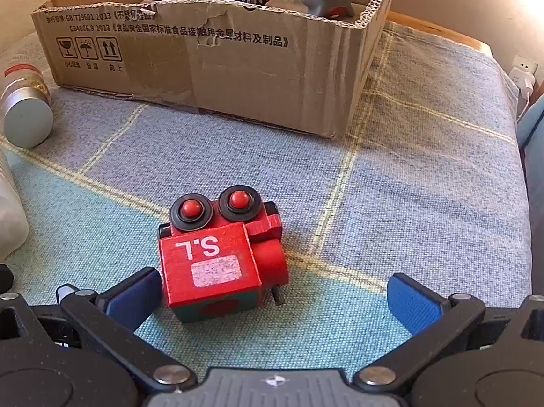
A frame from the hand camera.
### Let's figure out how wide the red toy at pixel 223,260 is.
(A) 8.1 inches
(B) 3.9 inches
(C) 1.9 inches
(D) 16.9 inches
C

